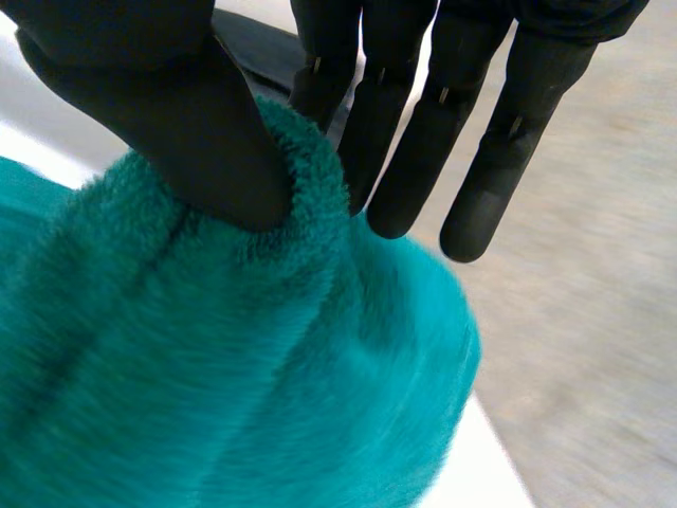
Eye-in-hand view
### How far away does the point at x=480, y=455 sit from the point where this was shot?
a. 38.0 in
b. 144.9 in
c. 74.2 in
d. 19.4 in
d

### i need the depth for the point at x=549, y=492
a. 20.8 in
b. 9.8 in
a

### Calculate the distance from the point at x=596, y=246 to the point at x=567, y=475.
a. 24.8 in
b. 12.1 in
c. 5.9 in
b

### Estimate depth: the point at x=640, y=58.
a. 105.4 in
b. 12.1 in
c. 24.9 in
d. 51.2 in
c

